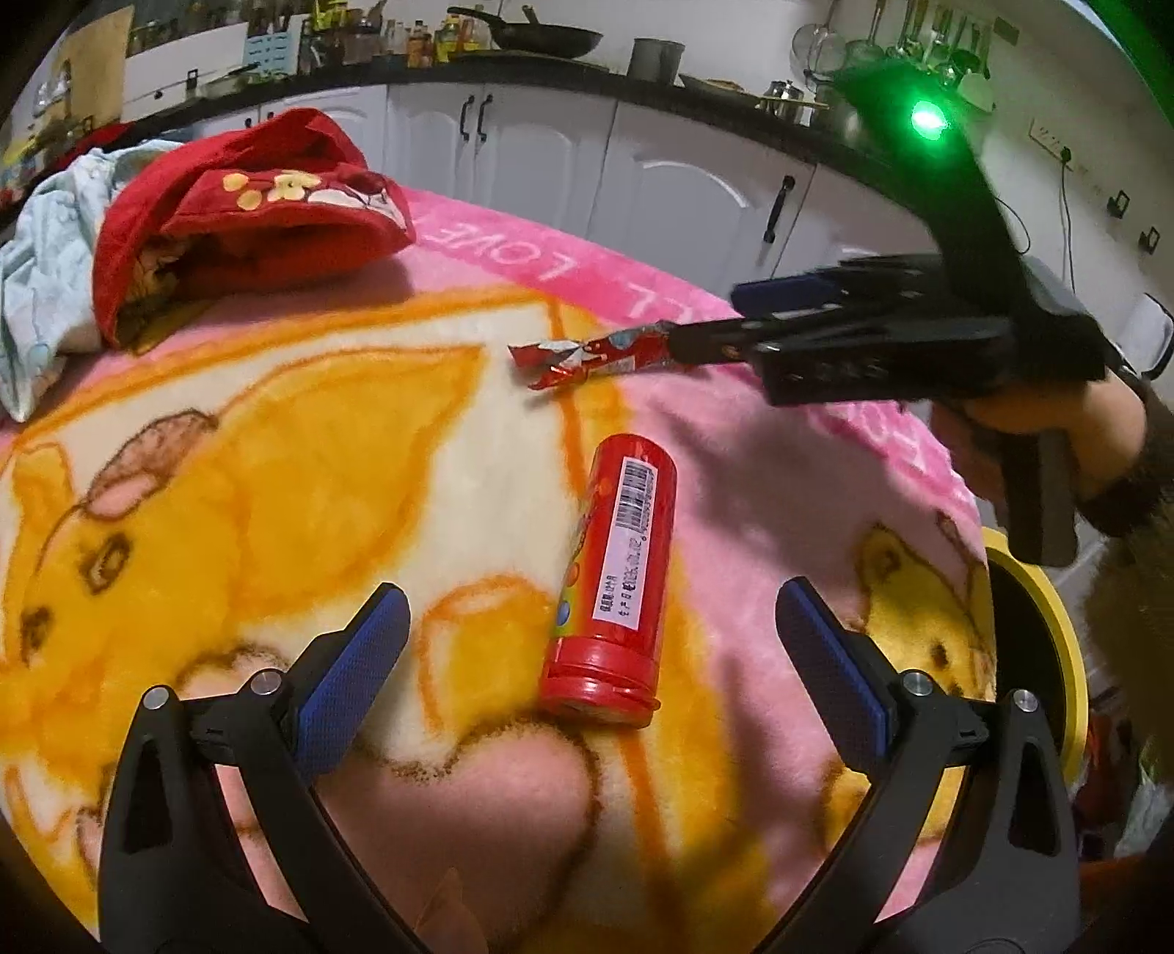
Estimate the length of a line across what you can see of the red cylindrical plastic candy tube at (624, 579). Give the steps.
True size ≈ 2.7 cm
Endpoints: (568, 570), (666, 587)
Size in pixels = sqrt((666 - 568)^2 + (587 - 570)^2) = 99 px
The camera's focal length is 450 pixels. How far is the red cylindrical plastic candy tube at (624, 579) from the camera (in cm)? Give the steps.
Distance = focal length * true size / size in pixels = 450 * 2.7 / 99 = 12.3 cm
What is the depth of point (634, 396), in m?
0.215
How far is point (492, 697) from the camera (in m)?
0.113
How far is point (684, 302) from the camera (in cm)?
30.5
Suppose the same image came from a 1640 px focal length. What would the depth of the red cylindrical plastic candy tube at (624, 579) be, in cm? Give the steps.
Distance = focal length * true size / size in pixels = 1640 * 2.7 / 99 = 44.7 cm
